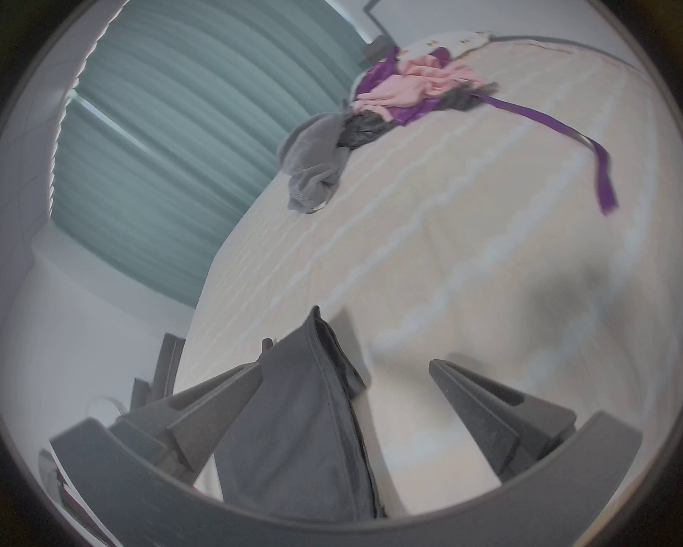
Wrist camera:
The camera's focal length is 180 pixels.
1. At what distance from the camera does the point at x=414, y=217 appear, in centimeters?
16.7
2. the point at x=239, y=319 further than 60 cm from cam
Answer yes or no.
No.
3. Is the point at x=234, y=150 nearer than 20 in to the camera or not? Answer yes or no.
No.
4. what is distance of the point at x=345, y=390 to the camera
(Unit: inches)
4.7
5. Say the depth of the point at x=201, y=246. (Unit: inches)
63.6
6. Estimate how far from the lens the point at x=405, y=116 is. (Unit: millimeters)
272
